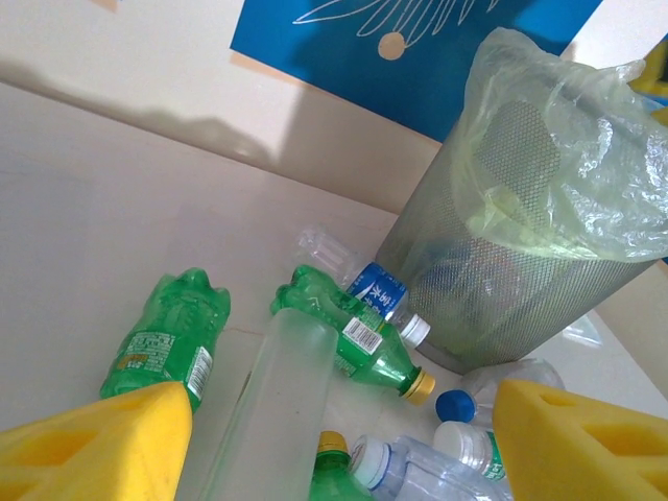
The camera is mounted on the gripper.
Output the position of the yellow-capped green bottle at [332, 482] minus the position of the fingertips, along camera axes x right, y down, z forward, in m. (-0.003, 0.111, 0.162)
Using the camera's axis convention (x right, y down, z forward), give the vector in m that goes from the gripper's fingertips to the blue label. (0.040, 0.001, 0.303)
